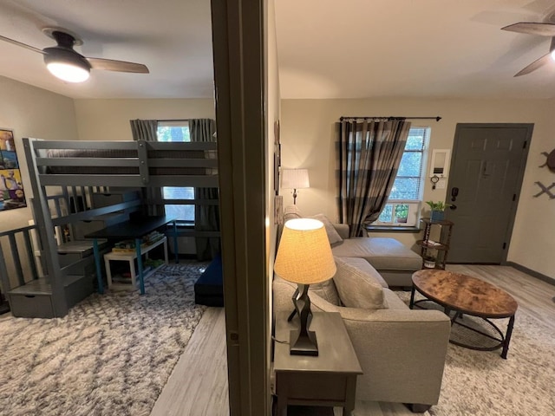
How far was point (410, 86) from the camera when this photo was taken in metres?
2.74

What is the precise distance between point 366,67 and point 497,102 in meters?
2.37

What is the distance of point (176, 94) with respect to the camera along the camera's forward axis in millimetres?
3156

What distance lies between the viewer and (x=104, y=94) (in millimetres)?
3178

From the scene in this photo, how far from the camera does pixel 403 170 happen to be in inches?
136

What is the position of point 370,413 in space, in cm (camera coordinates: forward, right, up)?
(144, 59, -131)

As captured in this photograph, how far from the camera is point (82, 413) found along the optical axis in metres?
1.44

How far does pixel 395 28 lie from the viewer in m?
1.61

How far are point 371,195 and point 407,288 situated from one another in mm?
1309

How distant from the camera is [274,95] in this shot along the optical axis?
1624 mm

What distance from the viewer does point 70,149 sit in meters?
2.18

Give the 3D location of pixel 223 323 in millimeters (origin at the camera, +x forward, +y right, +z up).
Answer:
(2307, -553, -1181)

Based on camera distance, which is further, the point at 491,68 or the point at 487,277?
the point at 487,277

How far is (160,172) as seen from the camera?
2.29 meters

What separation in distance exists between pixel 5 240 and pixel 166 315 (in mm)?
2023

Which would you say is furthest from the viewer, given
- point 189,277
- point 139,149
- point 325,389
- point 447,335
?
point 189,277

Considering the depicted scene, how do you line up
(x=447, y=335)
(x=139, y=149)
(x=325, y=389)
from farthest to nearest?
(x=139, y=149), (x=447, y=335), (x=325, y=389)

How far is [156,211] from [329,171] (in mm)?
2779

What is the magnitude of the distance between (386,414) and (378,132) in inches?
120

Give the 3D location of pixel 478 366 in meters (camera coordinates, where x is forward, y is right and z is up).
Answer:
(1.76, 1.56, -1.23)

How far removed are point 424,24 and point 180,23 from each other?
170 cm

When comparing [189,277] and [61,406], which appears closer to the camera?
[61,406]
